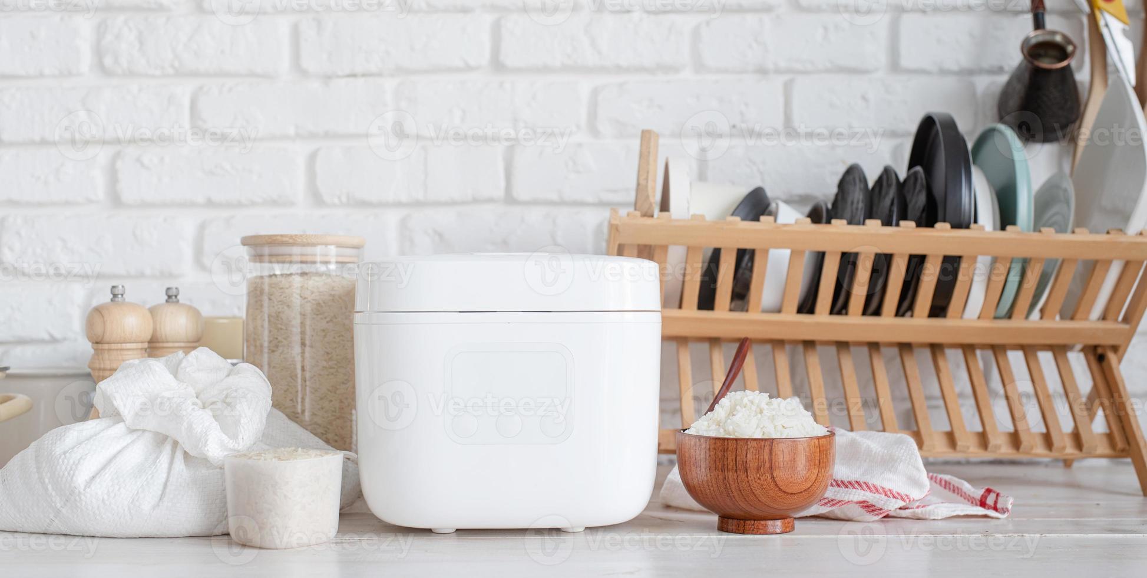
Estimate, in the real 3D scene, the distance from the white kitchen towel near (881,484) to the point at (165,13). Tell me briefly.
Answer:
roughly 0.97 m
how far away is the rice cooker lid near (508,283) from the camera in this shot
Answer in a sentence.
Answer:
The depth is 1.02 m.
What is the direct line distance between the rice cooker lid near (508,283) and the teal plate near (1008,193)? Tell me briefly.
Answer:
0.59 m
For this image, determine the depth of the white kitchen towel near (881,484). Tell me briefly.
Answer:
Close to 1.10 m.
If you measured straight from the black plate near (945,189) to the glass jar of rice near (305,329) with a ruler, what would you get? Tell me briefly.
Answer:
Somewhere around 0.64 m.
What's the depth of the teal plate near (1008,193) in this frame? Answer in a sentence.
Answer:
The teal plate near (1008,193) sits about 1.30 m away.
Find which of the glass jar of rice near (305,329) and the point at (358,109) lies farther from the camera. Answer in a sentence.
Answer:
The point at (358,109) is deeper.
